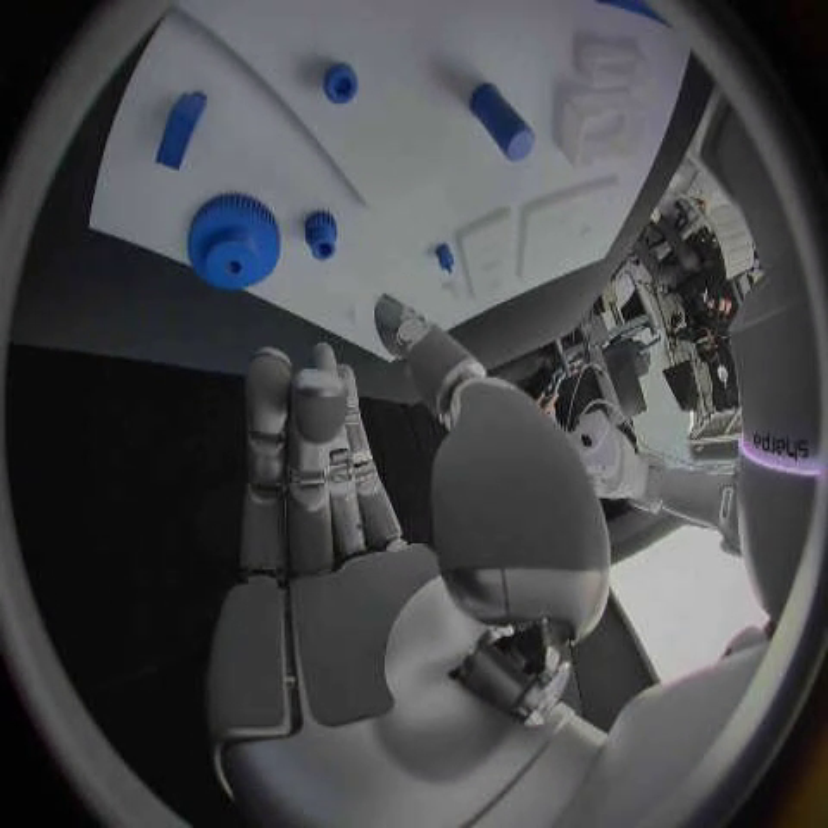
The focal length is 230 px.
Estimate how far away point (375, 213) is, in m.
0.140
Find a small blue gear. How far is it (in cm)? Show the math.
Pixel: (319, 228)
Edge pixels: (321, 211), (321, 259)
Apparent size = 259 - 211 = 48 px
Actual size ≈ 2.6 cm
Depth = focal length × actual size / apparent size = 230 × 2.6 / 48 = 12.5 cm
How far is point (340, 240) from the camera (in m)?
0.151
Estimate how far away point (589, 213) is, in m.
0.164
